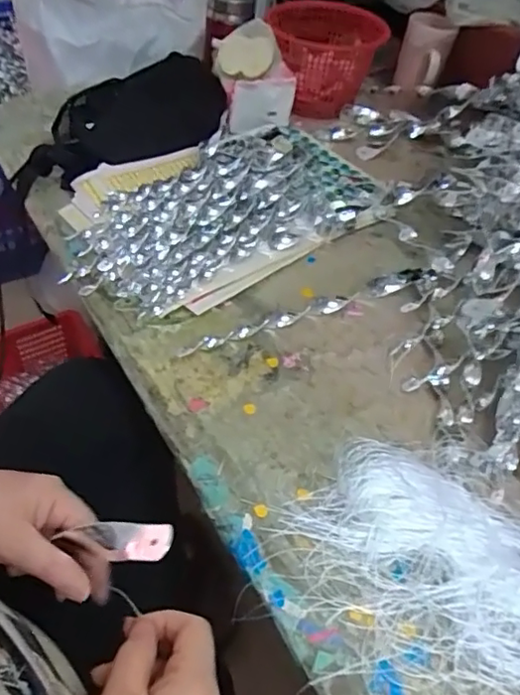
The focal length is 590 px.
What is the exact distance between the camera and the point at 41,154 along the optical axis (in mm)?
702

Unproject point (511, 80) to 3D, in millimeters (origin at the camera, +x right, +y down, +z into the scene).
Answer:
(297, -316, 717)

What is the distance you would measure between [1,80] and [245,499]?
1458 millimetres

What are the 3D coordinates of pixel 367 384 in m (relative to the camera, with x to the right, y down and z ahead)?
(0.103, 0.036, 0.575)

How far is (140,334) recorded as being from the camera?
57.6 cm

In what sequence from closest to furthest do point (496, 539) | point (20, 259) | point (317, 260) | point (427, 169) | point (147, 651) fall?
point (147, 651) < point (496, 539) < point (317, 260) < point (427, 169) < point (20, 259)

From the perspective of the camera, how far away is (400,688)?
0.39m

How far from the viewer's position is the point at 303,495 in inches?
18.73

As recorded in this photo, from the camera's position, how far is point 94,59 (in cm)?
92.8

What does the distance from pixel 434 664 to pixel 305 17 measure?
0.93 m

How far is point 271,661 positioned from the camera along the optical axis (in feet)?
1.73

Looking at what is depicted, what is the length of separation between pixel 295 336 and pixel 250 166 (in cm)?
22.0

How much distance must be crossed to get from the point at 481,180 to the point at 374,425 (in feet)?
1.12

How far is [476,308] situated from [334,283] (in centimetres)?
16.4

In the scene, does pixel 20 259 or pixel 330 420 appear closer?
pixel 330 420

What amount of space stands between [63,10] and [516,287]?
790mm

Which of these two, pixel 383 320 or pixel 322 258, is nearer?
pixel 383 320

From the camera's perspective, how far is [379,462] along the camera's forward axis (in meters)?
0.51

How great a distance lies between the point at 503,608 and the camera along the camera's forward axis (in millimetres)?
429

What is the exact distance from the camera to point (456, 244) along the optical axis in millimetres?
736

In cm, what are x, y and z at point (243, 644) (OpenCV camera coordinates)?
(-1.5, 27.2, 53.7)

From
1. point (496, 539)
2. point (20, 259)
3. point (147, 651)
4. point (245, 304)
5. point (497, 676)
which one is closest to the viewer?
point (147, 651)
